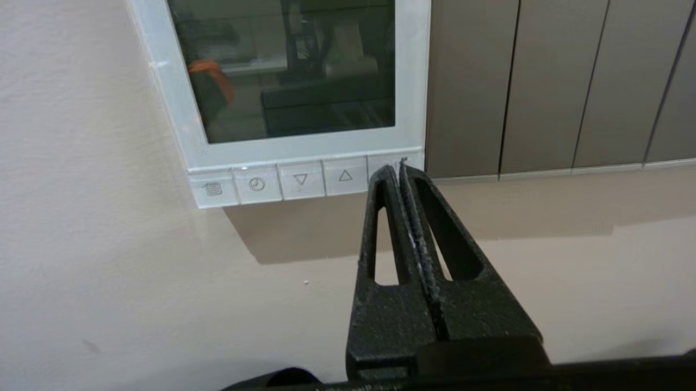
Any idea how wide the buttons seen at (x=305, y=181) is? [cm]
1.5 centimetres
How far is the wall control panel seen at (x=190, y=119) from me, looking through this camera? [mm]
110 millimetres
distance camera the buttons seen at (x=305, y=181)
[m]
0.124 metres
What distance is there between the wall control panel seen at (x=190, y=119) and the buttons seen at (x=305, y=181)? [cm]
4.2 centimetres
